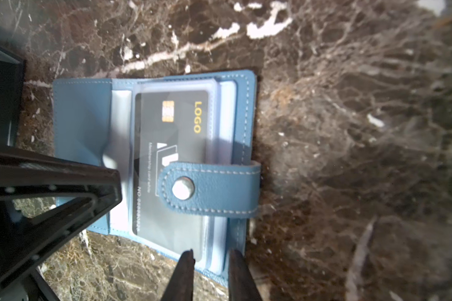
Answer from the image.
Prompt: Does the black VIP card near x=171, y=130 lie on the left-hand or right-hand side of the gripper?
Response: left

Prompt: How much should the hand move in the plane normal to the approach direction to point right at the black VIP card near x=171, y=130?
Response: 20 millimeters to the left and 41 millimeters up

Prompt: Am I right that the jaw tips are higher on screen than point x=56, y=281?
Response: yes

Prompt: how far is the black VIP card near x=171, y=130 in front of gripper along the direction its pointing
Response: 45 millimeters

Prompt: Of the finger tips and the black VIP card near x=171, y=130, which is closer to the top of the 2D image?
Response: the black VIP card near x=171, y=130

